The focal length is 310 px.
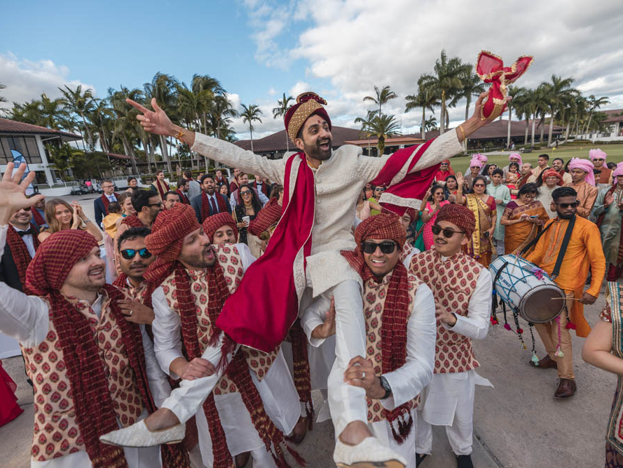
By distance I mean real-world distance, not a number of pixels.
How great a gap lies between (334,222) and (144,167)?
193 ft

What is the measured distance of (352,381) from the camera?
1.52 m

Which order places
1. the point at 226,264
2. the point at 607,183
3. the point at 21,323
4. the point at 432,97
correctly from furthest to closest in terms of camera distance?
the point at 432,97
the point at 607,183
the point at 226,264
the point at 21,323

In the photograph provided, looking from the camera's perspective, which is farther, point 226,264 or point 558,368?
point 558,368

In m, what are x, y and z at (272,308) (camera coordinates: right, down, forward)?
(-0.25, 0.48, 1.99)

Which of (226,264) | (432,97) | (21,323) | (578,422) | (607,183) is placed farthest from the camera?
(432,97)

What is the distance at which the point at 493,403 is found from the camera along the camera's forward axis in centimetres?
293

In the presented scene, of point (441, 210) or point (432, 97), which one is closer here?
point (441, 210)

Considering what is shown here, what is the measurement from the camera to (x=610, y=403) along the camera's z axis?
2.80 meters

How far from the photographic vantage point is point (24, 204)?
5.32 feet

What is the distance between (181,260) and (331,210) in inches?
43.3

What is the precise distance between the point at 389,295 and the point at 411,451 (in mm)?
1129

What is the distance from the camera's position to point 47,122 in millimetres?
42035

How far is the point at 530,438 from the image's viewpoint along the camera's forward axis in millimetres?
2507

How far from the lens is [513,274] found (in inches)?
110

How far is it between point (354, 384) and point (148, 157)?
52.3 meters

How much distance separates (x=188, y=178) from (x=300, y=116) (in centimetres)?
784

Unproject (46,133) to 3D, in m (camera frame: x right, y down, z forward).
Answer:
(-27.73, -10.51, 33.60)

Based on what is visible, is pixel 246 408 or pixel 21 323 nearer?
pixel 21 323

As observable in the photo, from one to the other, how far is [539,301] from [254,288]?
249 centimetres

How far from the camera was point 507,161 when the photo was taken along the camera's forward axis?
29.4 meters

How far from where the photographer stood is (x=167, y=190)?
9502mm

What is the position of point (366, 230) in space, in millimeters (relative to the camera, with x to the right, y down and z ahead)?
(348, -22, 1923)
